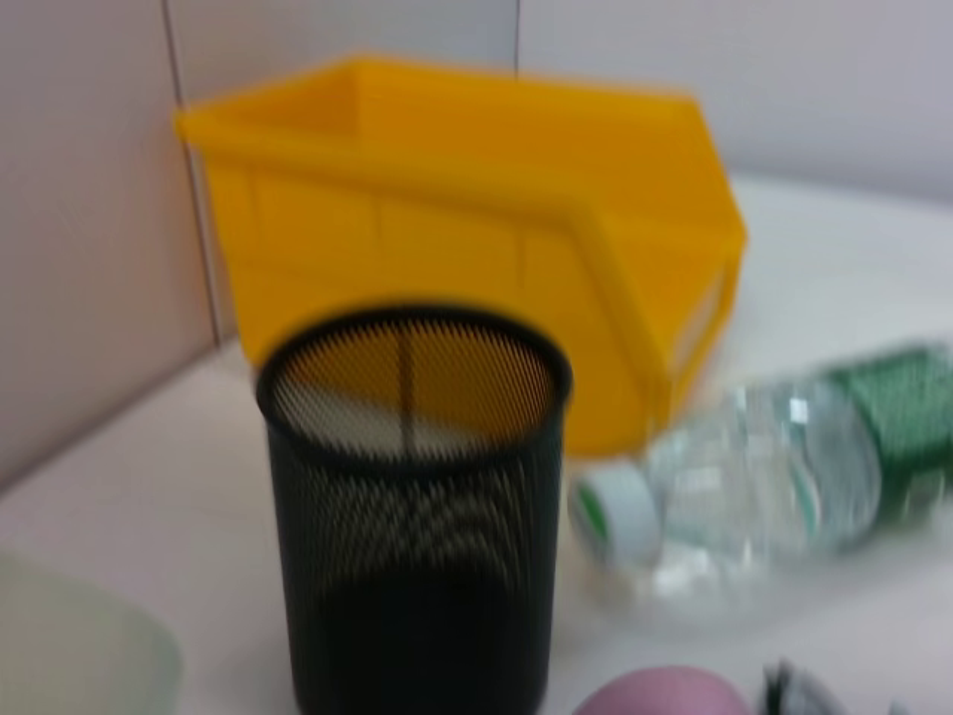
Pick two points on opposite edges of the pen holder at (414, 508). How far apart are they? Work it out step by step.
Physical span ≈ 7.2 cm
Edge pixels: (276, 510), (557, 510)
Span in pixels = 557 − 276 = 281 px
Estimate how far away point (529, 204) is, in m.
0.319
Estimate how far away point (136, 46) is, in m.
0.373
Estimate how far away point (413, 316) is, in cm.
26.8
